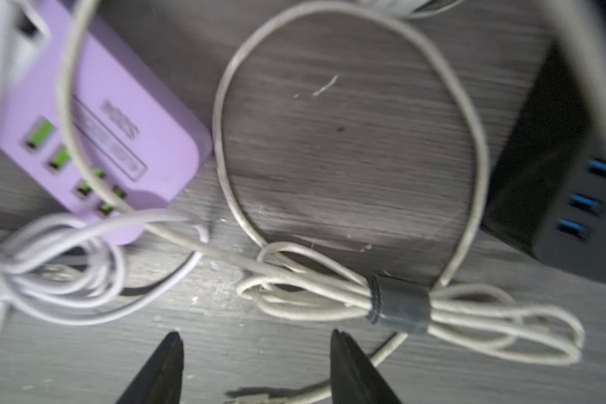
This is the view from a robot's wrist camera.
Cropping slivers off the image's upper edge, which object is lost sooner, the purple power strip located at 147,141 or the black power strip located at 557,212?

the purple power strip

To push the black power strip located at 557,212 toward the purple power strip located at 147,141, should I put my hand on the left or right side of the black power strip located at 557,212, as seen from the camera?

right

Reading the picture downward from its upper edge, which comes last, the purple power strip located at 147,141 or the black power strip located at 557,212?

the black power strip

In the camera view, does sliding the purple power strip located at 147,141 toward the black power strip located at 557,212 mean moving it left or right?

right

